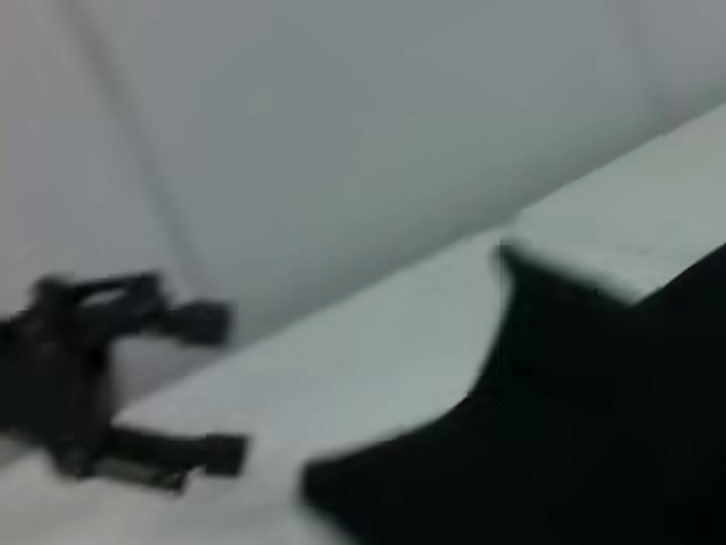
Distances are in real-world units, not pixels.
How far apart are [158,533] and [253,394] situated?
0.479 feet

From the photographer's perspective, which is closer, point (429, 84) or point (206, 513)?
point (206, 513)

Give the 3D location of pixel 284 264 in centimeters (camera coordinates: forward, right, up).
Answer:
(89.0, -5.6, 0.6)

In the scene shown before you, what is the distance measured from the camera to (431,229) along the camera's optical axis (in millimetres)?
926

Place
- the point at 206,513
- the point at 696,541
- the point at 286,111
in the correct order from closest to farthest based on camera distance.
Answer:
the point at 696,541, the point at 206,513, the point at 286,111

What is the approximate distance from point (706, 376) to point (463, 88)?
1.394 feet

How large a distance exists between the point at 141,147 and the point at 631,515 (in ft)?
1.592

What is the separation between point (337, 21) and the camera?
0.873 meters

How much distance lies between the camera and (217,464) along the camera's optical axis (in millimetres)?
552

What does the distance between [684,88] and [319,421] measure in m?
0.481

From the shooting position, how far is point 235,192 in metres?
0.868

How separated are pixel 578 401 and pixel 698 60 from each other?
51.7 centimetres

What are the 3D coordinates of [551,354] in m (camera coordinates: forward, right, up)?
(0.617, 0.094, -0.041)

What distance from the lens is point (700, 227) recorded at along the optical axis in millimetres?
739

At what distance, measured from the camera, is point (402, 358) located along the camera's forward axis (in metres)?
0.717

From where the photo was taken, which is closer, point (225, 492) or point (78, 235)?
point (225, 492)

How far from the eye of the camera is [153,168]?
845 mm

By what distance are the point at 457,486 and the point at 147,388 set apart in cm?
38.6

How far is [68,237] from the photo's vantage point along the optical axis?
0.833 meters

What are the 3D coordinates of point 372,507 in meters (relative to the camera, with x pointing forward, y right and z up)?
(0.534, 0.004, -0.100)

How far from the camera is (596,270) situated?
0.732m

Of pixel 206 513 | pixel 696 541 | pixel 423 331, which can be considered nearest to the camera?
pixel 696 541

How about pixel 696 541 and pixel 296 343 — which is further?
pixel 296 343
